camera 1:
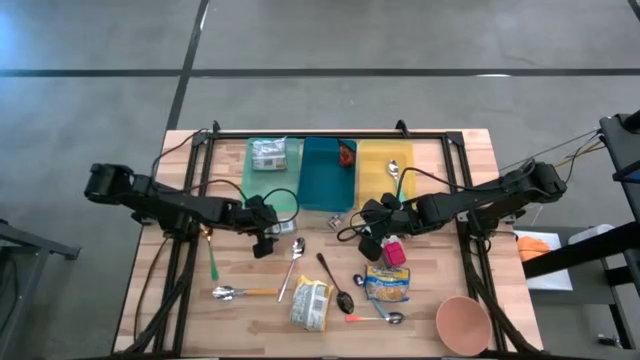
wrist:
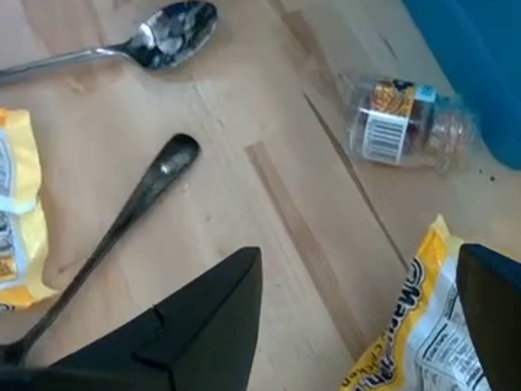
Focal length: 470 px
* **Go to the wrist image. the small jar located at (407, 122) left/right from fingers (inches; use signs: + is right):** 1.0
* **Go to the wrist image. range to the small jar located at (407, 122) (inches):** 8.4
